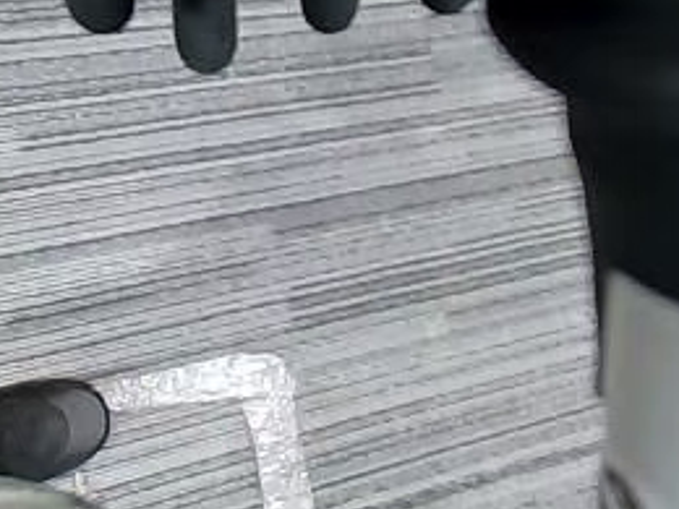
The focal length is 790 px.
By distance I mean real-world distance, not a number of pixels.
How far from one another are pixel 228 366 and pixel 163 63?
0.745ft

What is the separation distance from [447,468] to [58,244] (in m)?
0.34

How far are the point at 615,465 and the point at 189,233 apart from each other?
0.51 m

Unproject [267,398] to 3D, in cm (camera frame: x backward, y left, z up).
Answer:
(-58.2, 5.3, -10.2)

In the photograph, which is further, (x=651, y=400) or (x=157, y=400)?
(x=157, y=400)

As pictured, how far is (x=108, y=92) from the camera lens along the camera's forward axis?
1.806 feet

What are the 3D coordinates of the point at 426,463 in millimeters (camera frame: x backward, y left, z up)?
(-622, -65, -156)

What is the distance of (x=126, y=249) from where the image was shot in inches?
21.66

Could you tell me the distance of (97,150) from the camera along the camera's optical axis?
0.55 metres

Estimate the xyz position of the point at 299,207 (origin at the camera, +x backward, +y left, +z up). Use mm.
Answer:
(-598, 32, 37)

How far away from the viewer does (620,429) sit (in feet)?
0.23

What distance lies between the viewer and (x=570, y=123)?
59 mm

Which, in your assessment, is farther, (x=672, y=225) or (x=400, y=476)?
(x=400, y=476)

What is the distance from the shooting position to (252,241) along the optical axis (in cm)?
58.3

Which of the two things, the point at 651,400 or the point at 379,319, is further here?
the point at 379,319

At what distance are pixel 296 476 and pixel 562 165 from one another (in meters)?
0.34

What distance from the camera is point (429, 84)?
644 mm

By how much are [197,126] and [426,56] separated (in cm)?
20.5

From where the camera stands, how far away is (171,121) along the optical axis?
1.855 feet

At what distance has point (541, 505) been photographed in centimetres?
65.5

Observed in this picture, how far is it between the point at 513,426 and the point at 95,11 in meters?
0.56
